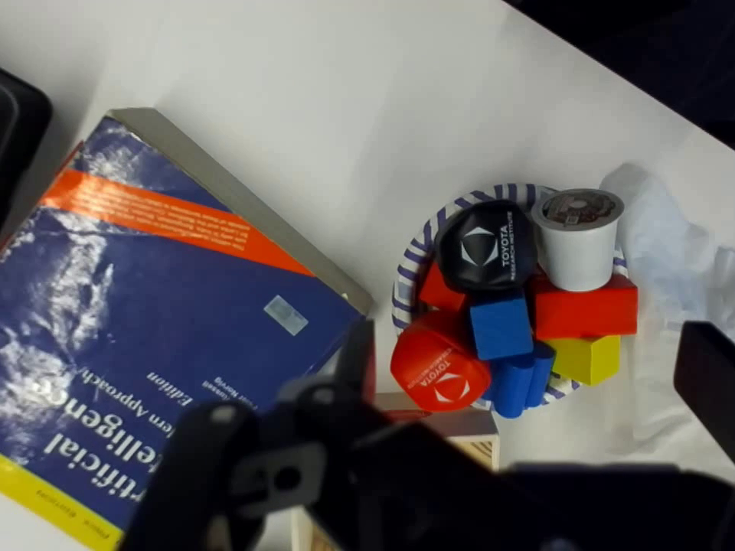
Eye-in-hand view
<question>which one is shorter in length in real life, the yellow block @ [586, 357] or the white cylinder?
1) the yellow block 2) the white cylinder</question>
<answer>1</answer>
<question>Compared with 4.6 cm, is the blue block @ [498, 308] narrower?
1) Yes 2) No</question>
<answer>1</answer>
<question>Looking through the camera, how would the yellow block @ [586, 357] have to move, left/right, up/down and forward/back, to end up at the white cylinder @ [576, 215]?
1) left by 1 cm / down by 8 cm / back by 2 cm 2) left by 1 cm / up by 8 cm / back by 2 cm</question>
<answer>2</answer>
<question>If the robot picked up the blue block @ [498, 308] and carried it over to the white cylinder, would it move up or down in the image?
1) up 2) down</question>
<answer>1</answer>
